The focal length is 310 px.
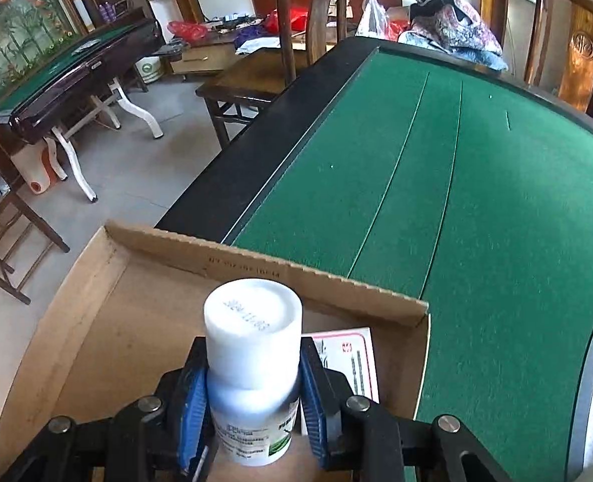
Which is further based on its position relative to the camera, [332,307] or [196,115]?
[196,115]

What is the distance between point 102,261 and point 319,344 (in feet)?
0.493

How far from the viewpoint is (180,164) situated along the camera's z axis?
1.511 meters

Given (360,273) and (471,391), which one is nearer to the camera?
(471,391)

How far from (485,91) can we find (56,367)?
1.763 feet

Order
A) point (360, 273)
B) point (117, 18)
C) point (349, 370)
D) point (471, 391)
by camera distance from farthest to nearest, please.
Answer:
point (117, 18), point (360, 273), point (471, 391), point (349, 370)

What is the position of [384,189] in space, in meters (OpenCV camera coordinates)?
(0.070, -0.040, 0.233)

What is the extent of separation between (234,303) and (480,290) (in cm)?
16.5

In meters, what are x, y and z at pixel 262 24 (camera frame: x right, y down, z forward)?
(-0.175, -1.537, 1.781)

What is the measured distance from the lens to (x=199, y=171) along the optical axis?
1.452 meters

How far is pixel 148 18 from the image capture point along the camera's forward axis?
1.148 metres

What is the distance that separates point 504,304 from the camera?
0.553 ft

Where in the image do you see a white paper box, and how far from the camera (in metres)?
[349, 364], 0.122 metres

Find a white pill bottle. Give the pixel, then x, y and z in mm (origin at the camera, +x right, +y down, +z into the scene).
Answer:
(254,372), at (-11, 38, 83)

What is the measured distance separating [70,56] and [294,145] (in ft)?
5.402

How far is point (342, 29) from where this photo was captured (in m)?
0.899

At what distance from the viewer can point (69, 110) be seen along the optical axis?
0.975m

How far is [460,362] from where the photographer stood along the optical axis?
15.3cm

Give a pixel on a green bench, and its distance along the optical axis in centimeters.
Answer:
[482, 207], 21.6 centimeters

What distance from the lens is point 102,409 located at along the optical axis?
13.7 centimetres
